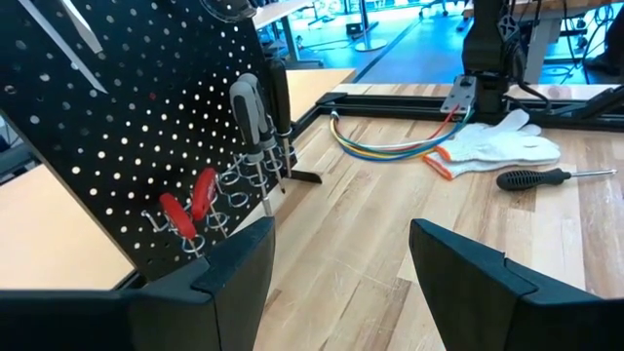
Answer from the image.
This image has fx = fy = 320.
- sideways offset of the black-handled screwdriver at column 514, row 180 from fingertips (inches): right by 10.4
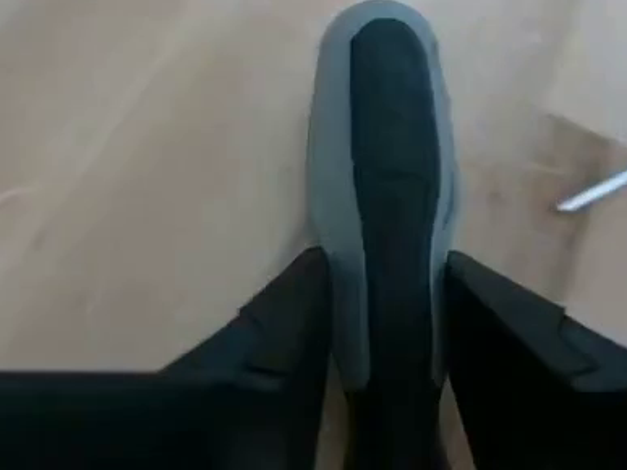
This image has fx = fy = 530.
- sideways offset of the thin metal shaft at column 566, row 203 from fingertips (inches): right by 1.6
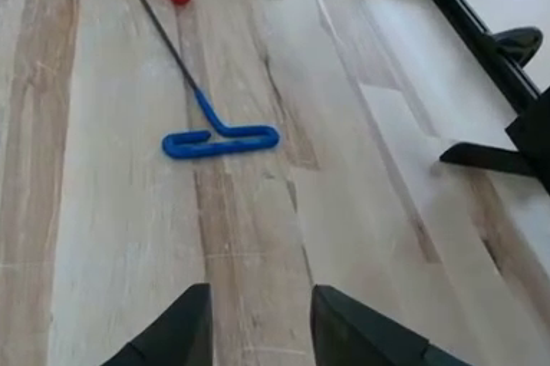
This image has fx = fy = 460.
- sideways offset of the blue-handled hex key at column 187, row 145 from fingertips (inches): left by 1.2
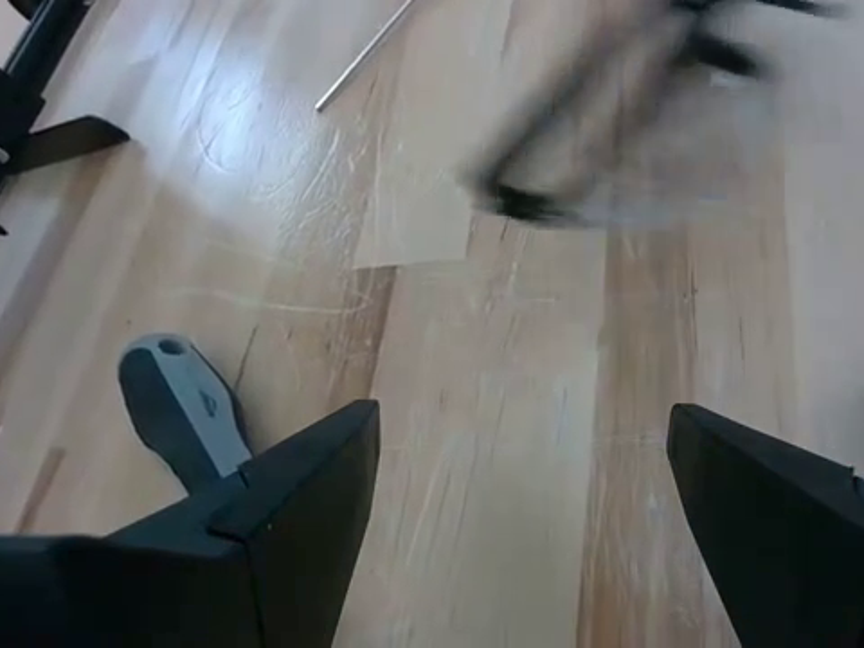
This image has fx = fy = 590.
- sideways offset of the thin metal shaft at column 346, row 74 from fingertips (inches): left by 2.6
